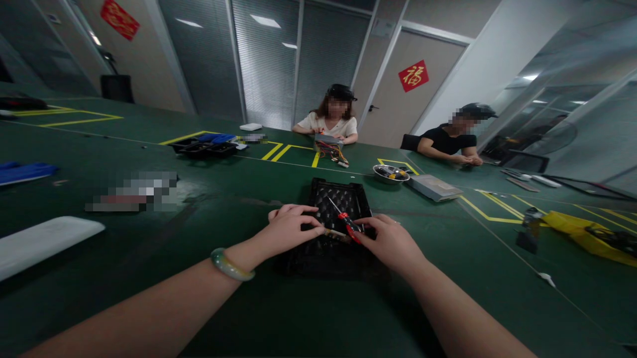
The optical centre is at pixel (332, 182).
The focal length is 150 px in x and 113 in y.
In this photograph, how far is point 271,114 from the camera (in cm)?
320.1

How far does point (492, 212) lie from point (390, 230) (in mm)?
629

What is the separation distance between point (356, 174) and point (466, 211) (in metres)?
0.45

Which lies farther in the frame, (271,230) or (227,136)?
(227,136)

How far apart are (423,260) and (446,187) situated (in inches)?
21.11

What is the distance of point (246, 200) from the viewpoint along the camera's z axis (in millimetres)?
425

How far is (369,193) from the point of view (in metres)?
0.57

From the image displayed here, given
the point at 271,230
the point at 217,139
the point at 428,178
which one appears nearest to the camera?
the point at 271,230

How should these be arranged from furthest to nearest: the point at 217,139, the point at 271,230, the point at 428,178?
the point at 428,178 → the point at 217,139 → the point at 271,230

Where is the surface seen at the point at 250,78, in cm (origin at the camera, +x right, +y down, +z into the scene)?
(-141.1, -235.8, 264.9)

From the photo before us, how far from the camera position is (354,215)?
1.465ft

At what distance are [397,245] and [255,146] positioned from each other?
0.83m

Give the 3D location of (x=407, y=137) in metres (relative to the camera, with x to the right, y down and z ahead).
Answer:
(0.849, -0.671, 1.754)

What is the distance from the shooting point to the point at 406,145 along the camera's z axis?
1.70m

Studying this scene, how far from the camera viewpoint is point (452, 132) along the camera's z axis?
131.8cm

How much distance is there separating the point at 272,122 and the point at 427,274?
383.0 cm

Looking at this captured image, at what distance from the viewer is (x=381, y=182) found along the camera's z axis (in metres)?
0.66

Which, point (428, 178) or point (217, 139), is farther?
point (428, 178)

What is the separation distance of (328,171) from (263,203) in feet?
1.09

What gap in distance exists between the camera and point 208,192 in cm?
43.1

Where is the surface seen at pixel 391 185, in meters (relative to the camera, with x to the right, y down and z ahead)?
(0.247, 0.020, 0.649)

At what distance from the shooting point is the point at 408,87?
2.54 meters
